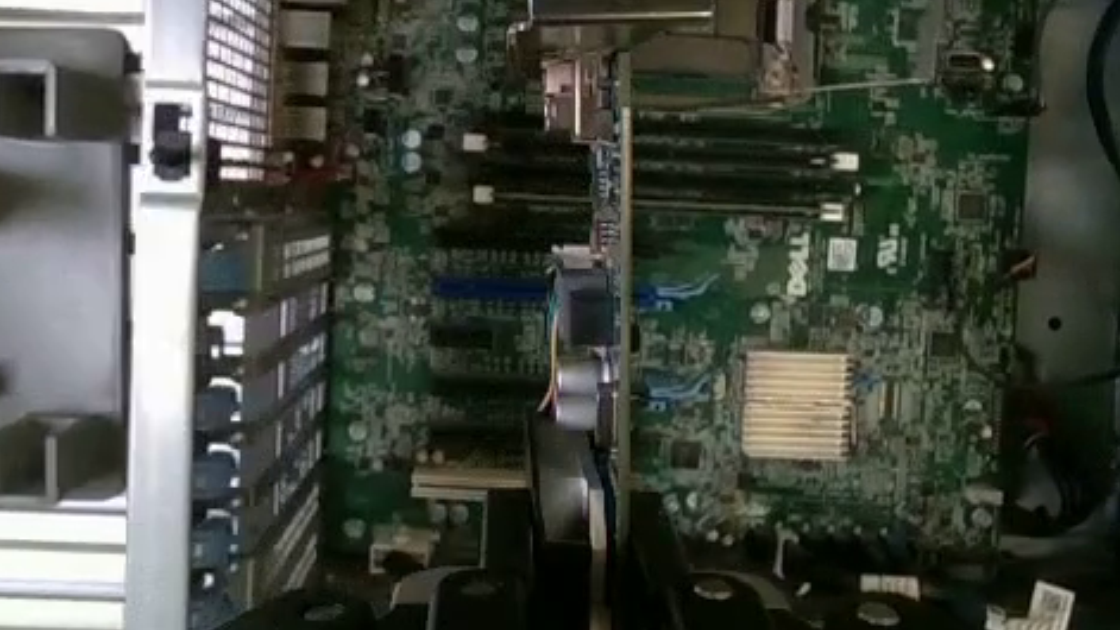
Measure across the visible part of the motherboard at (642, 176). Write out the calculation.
Real span ≈ 28.7 cm
Edge pixels: (326, 185), (1023, 166)
Span in pixels = √((1023 - 326)² + (185 - 166)²) = 697 px
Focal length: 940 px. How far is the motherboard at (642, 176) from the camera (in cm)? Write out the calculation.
Distance from the camera = focal length × real span / span in pixels = 940 × 28.7 / 697 = 38.7 cm
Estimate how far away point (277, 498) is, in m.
0.32
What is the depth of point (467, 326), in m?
0.39
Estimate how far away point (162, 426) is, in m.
0.24
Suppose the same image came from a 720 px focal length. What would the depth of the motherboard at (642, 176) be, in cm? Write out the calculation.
Distance from the camera = focal length × real span / span in pixels = 720 × 28.7 / 697 = 29.6 cm
